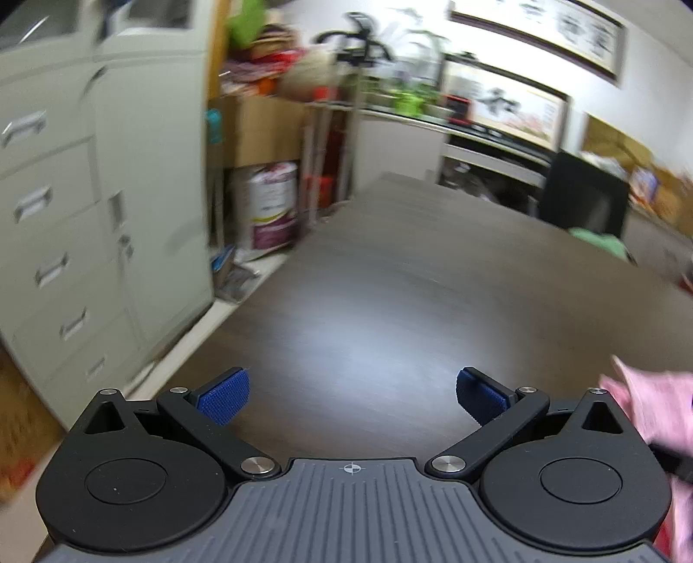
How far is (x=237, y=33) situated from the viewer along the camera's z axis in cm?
126.1

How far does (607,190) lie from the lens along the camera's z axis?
3.348ft

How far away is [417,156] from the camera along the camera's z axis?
141.1cm

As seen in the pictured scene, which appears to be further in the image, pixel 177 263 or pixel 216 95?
pixel 216 95

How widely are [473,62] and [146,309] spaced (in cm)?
193.1

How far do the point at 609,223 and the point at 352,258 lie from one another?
1.37 meters

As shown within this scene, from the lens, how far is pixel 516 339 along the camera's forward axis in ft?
0.77

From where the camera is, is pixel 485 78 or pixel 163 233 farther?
pixel 485 78

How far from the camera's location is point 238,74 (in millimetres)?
1416

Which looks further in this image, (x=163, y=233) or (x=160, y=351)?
(x=160, y=351)

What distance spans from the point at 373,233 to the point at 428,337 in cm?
16.2

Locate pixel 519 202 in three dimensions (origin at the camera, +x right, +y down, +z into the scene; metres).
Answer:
(0.901, -0.485, 1.544)

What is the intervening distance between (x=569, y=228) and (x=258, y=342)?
140.4cm

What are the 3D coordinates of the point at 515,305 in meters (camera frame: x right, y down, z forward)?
(0.152, 0.013, 0.277)

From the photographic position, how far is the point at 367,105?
56.27 inches

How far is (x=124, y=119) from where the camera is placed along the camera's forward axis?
23.04 inches

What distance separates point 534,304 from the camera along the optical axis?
0.937 feet
